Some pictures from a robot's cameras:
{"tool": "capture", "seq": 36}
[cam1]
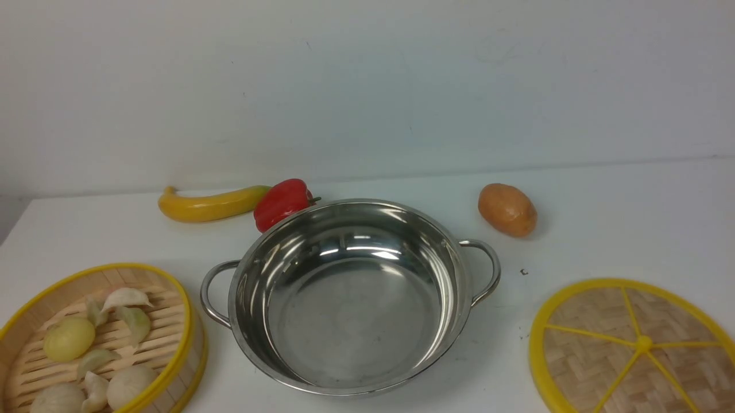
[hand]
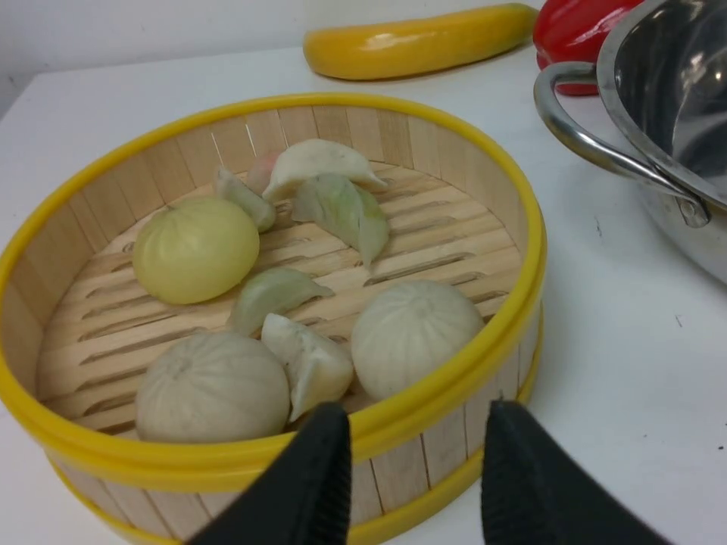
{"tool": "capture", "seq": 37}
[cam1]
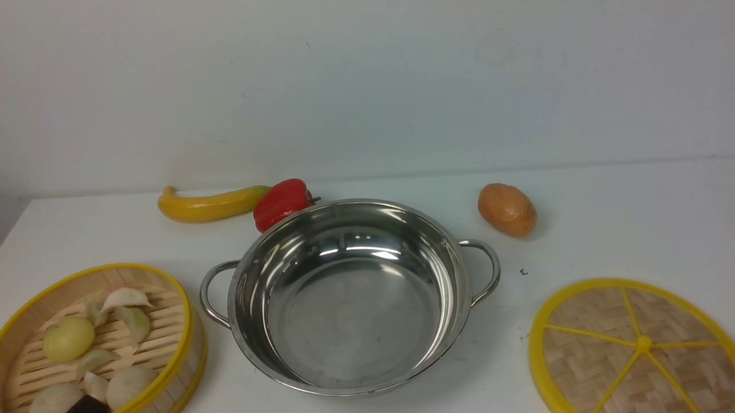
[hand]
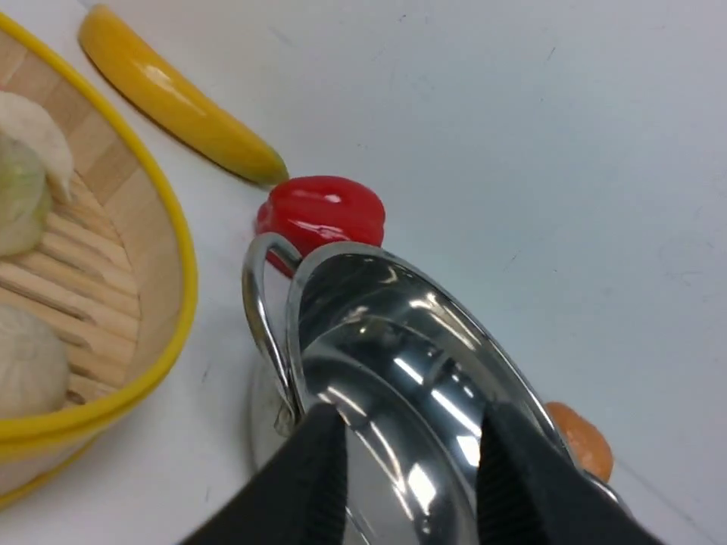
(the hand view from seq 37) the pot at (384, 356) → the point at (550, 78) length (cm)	26.3
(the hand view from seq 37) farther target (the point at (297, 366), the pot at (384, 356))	pot at (384, 356)
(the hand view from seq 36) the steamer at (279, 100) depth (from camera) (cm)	37.0
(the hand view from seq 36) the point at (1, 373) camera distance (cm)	25.1
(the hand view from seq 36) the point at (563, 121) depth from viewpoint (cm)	28.7
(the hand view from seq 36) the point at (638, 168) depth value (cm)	27.4
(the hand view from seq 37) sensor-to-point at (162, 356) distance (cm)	27.4
